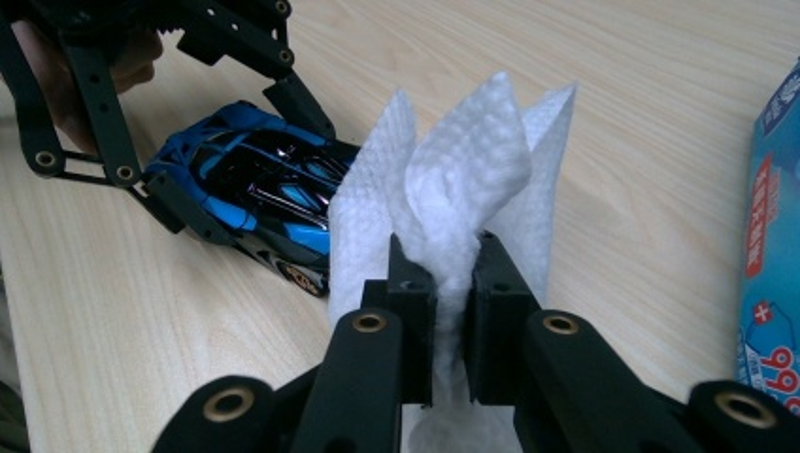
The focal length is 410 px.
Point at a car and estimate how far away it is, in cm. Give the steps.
Pixel: (259, 170)
Opposite edges: (232, 237), (298, 129)
Size in pixels = sqrt((298 - 232)^2 + (237 - 129)^2) = 127 px
Real size ≈ 5.9 cm
Distance from the camera = focal length * real size / size in pixels = 410 * 5.9 / 127 = 19.0 cm
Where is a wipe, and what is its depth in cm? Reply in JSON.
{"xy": [453, 185], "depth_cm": 9.4}
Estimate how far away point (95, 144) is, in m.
0.148
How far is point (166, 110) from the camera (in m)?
0.262
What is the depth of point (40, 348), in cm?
16.7
